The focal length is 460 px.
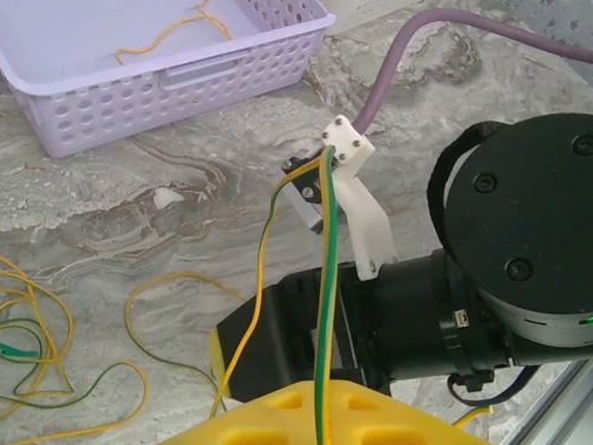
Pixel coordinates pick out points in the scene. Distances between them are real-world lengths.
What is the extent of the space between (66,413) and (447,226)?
0.250 metres

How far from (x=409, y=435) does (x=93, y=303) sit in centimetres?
27.9

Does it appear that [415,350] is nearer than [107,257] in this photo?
Yes

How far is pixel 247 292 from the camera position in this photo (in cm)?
33.5

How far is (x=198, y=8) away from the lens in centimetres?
47.1

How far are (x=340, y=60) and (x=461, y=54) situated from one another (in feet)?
0.574

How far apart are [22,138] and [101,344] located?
0.172m

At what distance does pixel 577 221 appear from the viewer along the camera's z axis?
114 mm

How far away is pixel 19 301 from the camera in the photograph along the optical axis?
29.3cm

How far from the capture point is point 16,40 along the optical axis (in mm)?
391

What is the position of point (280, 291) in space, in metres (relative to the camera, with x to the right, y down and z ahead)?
(-0.007, 0.031, 0.208)

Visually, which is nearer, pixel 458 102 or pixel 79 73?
pixel 79 73

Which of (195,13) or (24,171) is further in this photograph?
(195,13)

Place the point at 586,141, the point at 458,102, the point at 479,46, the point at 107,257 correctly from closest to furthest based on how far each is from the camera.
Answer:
1. the point at 586,141
2. the point at 107,257
3. the point at 458,102
4. the point at 479,46

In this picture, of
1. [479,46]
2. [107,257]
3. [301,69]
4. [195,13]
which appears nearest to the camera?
[107,257]

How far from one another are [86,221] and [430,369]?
25.5cm

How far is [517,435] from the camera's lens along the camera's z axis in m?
0.330

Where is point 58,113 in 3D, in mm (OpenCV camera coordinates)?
(-151, -70, 299)

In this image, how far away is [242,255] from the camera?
0.348m

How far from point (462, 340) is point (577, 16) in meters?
0.673

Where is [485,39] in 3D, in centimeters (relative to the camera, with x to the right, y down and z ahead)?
(24.9, -24.1, 59.7)

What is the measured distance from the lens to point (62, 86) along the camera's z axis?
0.931 ft

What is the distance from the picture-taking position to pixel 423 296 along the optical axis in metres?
0.193
